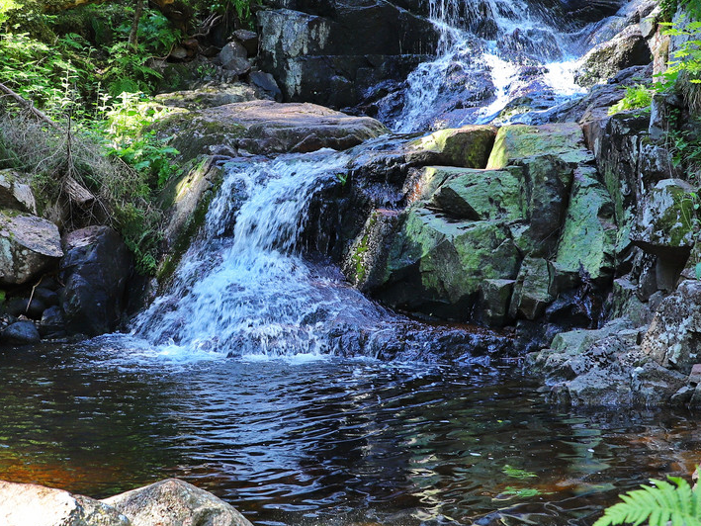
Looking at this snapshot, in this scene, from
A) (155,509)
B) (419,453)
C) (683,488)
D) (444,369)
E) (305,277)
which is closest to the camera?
(683,488)

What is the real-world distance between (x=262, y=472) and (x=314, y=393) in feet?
7.51

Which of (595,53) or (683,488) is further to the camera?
(595,53)

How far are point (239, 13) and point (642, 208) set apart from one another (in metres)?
11.4

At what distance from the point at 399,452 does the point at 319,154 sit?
704 cm

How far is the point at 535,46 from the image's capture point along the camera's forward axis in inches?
672

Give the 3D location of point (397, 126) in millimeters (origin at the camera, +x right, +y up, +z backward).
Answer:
(793, 2428, -15598)

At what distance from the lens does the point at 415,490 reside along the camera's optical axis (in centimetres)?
595

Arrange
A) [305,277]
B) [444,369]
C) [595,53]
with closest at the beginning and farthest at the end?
[444,369] < [305,277] < [595,53]

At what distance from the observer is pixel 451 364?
963 cm

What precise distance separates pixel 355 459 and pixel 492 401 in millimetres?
1972

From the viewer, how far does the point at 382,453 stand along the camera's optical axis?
22.1 feet

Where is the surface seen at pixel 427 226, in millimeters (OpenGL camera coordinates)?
(892, 441, -10700)

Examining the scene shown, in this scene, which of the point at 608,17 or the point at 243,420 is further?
the point at 608,17

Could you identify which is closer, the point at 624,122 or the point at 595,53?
the point at 624,122

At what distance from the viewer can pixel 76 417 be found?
25.0 ft

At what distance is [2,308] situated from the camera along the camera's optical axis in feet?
36.8

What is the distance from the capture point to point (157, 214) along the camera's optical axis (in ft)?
42.4

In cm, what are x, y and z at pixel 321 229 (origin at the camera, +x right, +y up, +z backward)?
(-42, 46, -1196)

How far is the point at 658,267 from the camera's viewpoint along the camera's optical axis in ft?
29.7

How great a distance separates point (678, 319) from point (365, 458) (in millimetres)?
3367

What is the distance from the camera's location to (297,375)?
9363mm

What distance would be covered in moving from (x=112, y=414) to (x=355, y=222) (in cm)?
510
